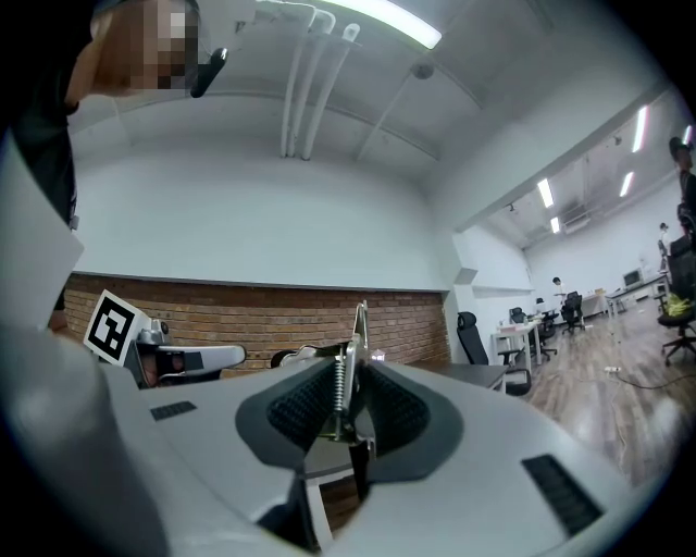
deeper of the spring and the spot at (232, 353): the spot at (232, 353)
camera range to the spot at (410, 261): 62.3 in
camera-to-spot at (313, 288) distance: 46.4 in
